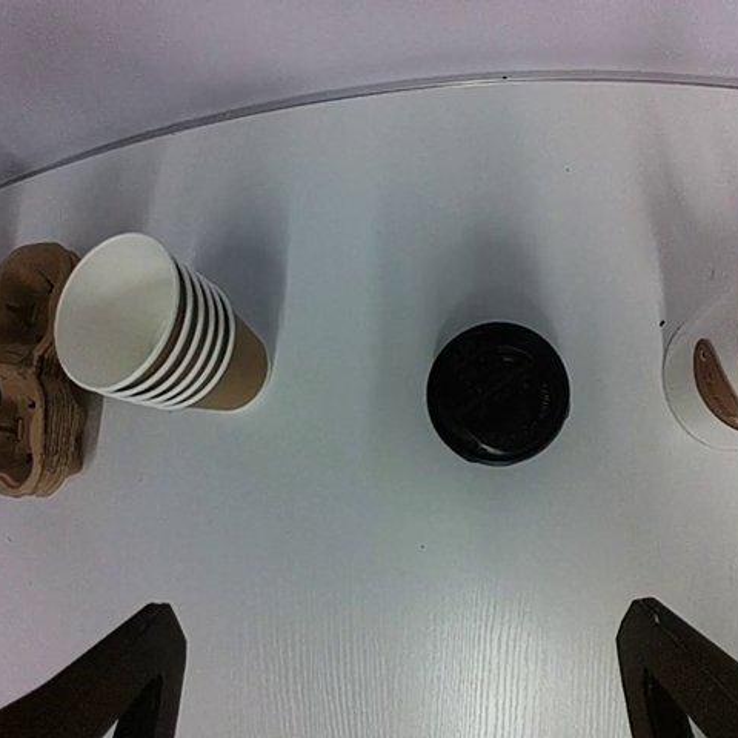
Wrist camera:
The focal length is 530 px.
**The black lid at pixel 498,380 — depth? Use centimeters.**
The camera is 31.9 centimeters from the black lid at pixel 498,380.

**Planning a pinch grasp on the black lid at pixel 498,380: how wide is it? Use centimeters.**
I'd say 8.6 centimeters.

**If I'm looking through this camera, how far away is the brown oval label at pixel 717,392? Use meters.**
Its depth is about 0.258 meters.

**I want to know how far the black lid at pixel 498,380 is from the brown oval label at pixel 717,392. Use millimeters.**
Looks like 131 millimeters.

